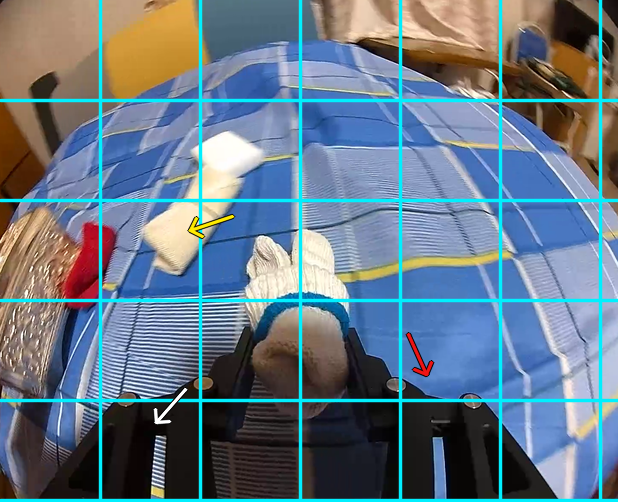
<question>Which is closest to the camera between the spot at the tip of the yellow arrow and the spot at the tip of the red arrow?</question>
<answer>the spot at the tip of the red arrow</answer>
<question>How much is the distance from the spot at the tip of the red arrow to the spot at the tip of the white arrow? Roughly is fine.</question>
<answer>13 cm</answer>
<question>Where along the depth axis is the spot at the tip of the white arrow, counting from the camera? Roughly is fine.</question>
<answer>6 cm</answer>
